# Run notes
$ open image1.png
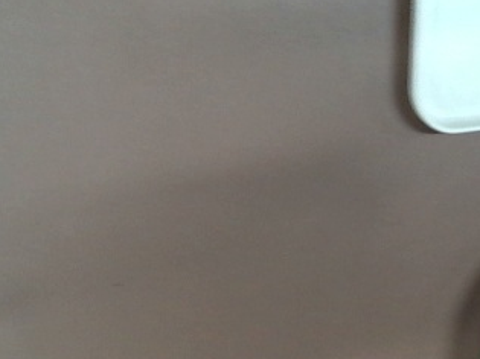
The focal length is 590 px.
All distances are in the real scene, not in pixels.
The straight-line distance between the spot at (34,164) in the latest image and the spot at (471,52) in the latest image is 289 mm.
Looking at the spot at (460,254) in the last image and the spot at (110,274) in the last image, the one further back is the spot at (460,254) in the last image.
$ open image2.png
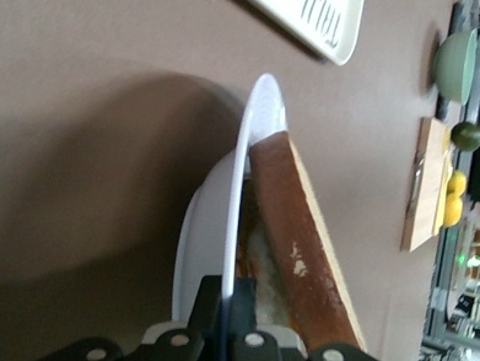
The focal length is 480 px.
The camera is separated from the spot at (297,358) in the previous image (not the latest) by 427 mm.
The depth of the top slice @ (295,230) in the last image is 173 mm.
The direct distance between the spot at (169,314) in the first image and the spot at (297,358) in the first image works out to 105 mm.
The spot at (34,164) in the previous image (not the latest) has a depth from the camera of 354 mm.
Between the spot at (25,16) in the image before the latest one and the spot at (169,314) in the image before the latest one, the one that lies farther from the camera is the spot at (169,314) in the image before the latest one.
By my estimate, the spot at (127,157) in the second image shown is 214 mm from the camera.
